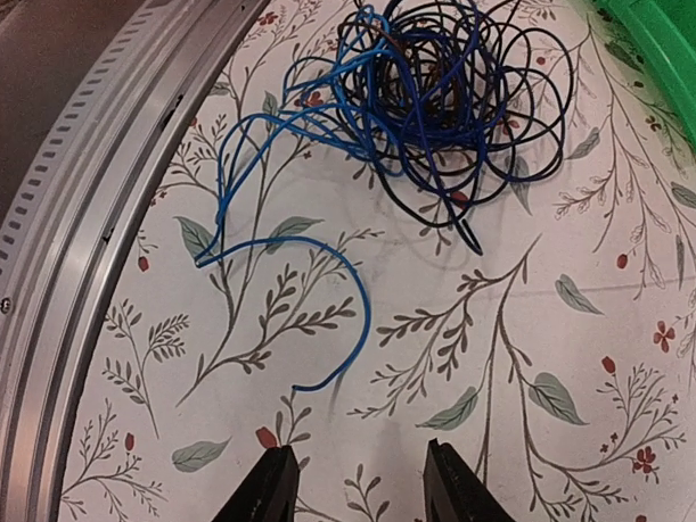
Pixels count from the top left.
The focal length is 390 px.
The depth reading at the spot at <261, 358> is 15.6 centimeters.
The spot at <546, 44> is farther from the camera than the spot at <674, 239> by 4.7 centimeters.
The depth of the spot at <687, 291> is 14.2 centimeters.
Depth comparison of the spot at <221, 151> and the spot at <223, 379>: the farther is the spot at <221, 151>.
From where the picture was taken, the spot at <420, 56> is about 19.2 centimeters away.
